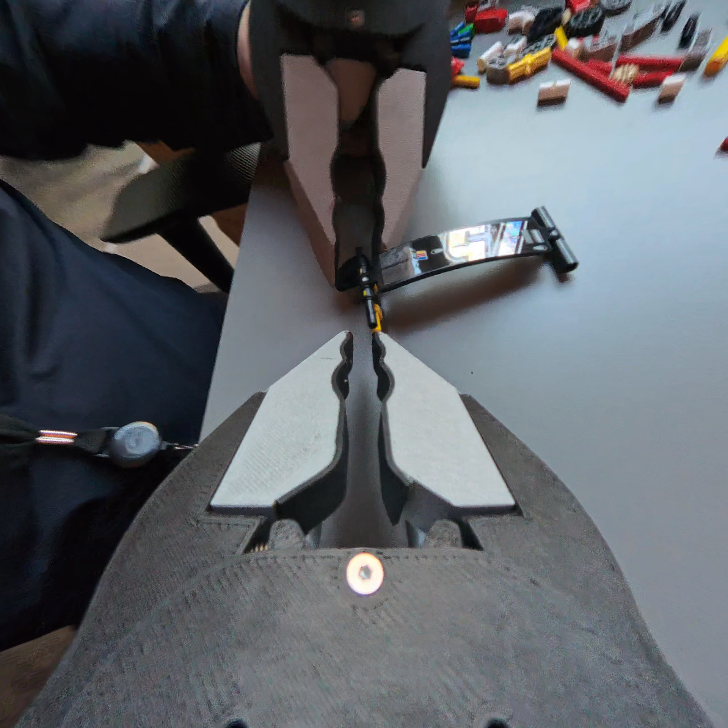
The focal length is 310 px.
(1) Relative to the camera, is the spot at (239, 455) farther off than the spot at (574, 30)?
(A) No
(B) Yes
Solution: (A) No
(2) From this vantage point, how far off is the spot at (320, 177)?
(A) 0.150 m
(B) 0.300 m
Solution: (A) 0.150 m
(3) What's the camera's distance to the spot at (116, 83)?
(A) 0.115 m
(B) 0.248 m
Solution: (B) 0.248 m
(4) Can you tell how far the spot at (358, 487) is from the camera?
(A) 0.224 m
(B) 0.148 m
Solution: (B) 0.148 m
